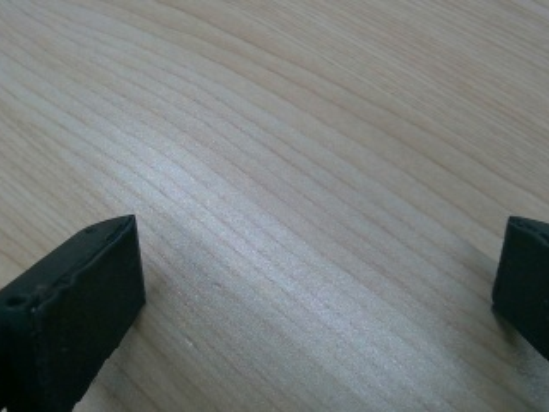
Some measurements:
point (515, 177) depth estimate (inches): 4
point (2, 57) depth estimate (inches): 6
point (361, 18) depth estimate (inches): 6
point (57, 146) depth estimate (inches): 5
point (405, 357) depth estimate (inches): 4
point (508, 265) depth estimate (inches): 3
